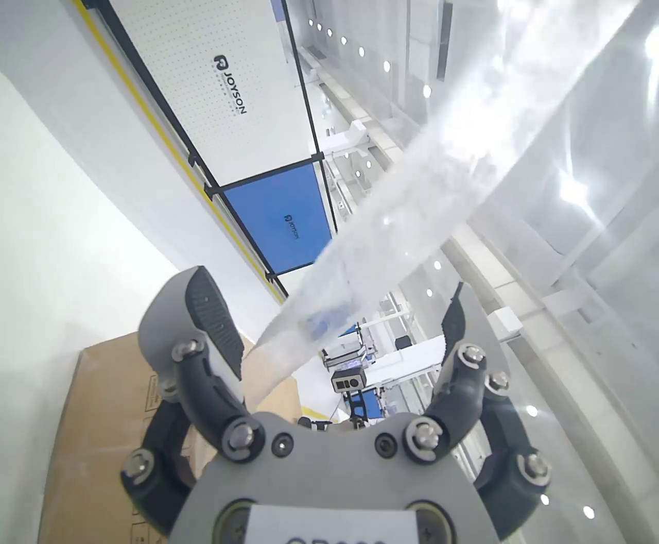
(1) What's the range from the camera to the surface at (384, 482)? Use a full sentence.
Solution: The camera is separated from the surface at (384, 482) by 0.05 meters.
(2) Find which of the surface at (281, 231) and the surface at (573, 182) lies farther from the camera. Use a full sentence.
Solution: Between the surface at (573, 182) and the surface at (281, 231), the one that lies farther from the camera is the surface at (573, 182).
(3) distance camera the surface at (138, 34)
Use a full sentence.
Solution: The distance from the camera to the surface at (138, 34) is 1.41 meters.
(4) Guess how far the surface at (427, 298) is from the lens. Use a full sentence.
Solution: By my estimate, the surface at (427, 298) is 7.02 meters from the camera.
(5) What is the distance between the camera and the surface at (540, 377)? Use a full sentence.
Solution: In camera coordinates, the surface at (540, 377) has a depth of 4.68 meters.
